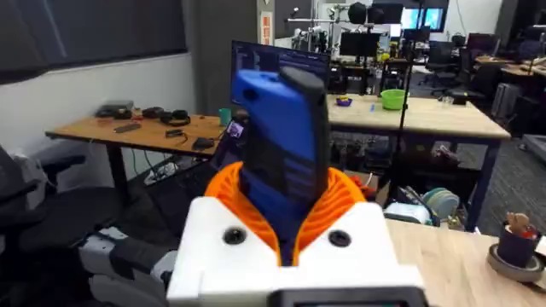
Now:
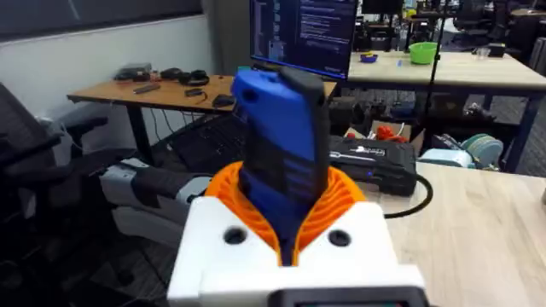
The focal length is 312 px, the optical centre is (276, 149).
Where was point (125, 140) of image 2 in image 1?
[102, 178]
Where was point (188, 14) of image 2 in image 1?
[173, 53]
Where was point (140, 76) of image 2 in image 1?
[121, 114]
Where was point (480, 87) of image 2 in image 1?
[445, 135]
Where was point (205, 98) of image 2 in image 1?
[185, 140]
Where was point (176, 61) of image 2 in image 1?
[159, 101]
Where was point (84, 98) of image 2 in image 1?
[62, 136]
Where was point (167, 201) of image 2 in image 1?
[142, 275]
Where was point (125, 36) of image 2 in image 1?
[109, 74]
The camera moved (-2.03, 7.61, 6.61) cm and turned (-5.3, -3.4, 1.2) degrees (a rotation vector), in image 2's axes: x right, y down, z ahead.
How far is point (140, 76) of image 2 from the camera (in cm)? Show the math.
Same point in image 1: (121, 114)
Lens distortion: small
Corrected for the turn = (121, 114) rotated by (5.3, 3.4, -1.2) degrees = (140, 89)
Parallax in y = 89 - 76 = 13 px
Pixels from centre = 89 - 149 = -60 px
Depth = (focal length × move down - pixels from centre × move ahead) / parallax = (312 × 7.61 - (-60) × 6.61) / 13 = (2374.32 - (-396.6)) / 13 = 2770.92 / 13 = 213.1 cm
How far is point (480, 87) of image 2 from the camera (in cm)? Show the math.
Same point in image 1: (445, 135)
Lens distortion: small
Corrected for the turn = (445, 135) rotated by (5.3, 3.4, -1.2) degrees = (471, 101)
Parallax in y = 101 - 87 = 14 px
Pixels from centre = 101 - 149 = -48 px
Depth = (focal length × move down - pixels from centre × move ahead) / parallax = (312 × 7.61 - (-48) × 6.61) / 14 = (2374.32 - (-317.28)) / 14 = 2691.6 / 14 = 192.3 cm
